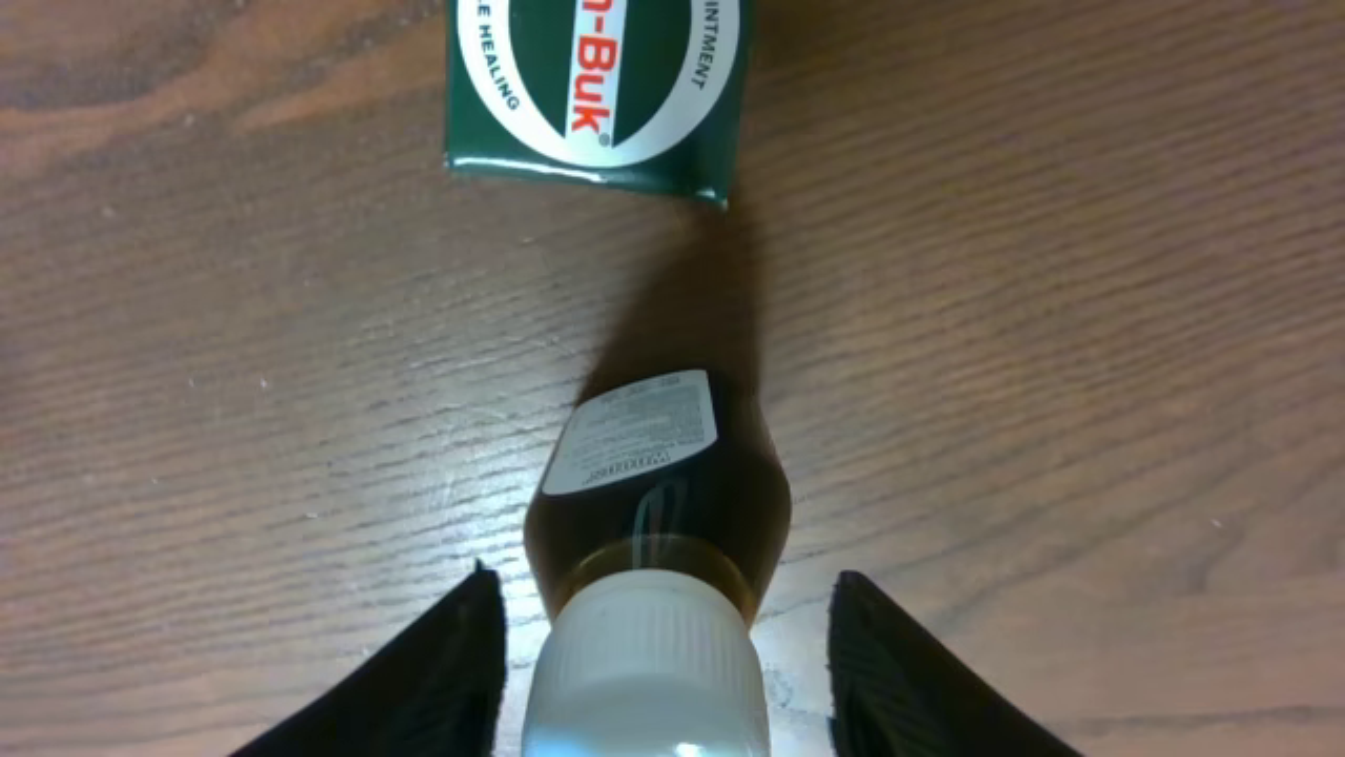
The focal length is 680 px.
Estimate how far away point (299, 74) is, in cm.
16.2
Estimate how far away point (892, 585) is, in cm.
19.9
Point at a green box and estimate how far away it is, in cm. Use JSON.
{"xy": [553, 59], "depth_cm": 13.5}
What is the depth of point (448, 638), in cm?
7.4
